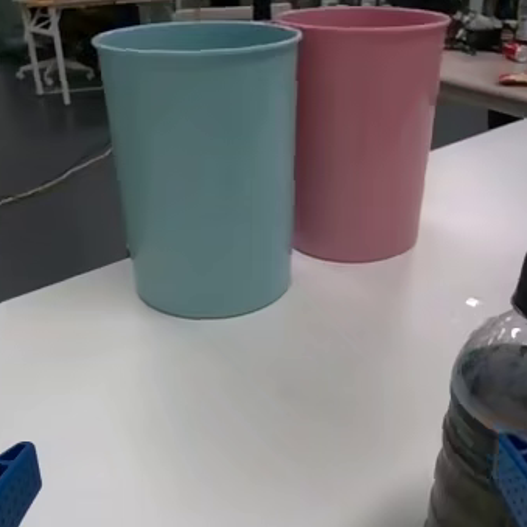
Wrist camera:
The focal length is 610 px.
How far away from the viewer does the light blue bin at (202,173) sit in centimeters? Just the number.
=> 46.3
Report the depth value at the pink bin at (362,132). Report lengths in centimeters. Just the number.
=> 54.6
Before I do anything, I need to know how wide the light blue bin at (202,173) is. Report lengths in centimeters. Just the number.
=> 14.4
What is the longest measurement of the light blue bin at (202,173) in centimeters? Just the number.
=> 26.8
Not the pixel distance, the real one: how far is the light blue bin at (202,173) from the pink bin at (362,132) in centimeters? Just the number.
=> 16.5
